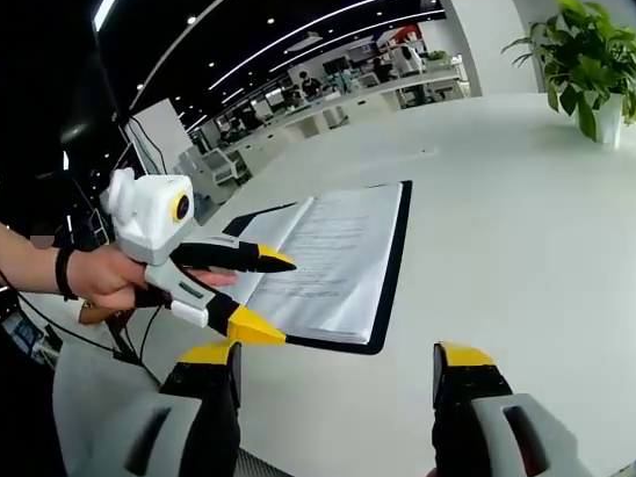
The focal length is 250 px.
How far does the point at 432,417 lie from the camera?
132mm

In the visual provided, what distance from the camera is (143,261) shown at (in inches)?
6.84

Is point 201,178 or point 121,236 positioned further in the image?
point 201,178

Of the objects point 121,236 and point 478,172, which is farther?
point 478,172

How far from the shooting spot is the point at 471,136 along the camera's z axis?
0.465 m

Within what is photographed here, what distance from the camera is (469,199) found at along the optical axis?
304 millimetres

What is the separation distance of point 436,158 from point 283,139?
243.6cm

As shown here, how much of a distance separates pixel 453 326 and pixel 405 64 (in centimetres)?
467.9

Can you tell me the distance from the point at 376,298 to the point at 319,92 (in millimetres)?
5754

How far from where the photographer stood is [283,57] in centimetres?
477.5

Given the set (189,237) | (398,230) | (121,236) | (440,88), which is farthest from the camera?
(440,88)

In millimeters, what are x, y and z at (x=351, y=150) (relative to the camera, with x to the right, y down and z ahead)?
(99, -270, 711)

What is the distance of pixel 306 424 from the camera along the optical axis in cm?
16.9

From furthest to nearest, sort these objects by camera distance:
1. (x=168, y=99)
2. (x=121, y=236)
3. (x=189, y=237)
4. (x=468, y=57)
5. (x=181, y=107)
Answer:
(x=181, y=107), (x=168, y=99), (x=468, y=57), (x=189, y=237), (x=121, y=236)

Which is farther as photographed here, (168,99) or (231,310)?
(168,99)

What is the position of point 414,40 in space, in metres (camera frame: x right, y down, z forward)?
(2.379, -5.118, 4.371)

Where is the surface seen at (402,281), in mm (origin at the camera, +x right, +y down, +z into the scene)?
(91, 47, 253)

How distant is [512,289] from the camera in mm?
176

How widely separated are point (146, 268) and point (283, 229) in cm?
30.0

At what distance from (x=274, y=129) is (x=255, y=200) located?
2268 millimetres

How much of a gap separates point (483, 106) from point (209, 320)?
0.965 metres

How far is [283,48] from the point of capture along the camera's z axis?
15.141 feet

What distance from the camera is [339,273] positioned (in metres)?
0.292
